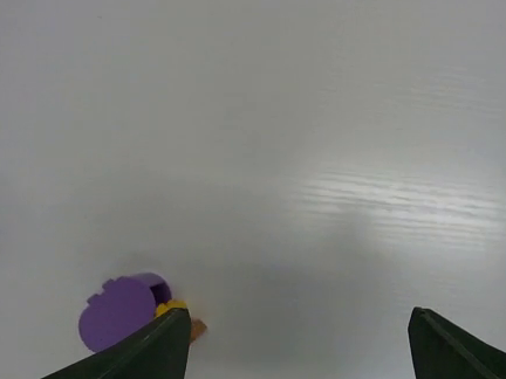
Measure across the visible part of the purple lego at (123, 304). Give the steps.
True size ~ 6.8 cm
Edge pixels: (78, 333), (164, 279)
Size in pixels = sqrt((164 - 78)**2 + (333 - 279)**2) = 102 px
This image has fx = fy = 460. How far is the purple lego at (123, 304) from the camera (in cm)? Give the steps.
Depth = focal length * true size / size in pixels = 460 * 6.8 / 102 = 30.7 cm
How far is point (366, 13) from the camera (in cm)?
31.8
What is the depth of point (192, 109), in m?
0.333
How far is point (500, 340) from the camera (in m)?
0.324
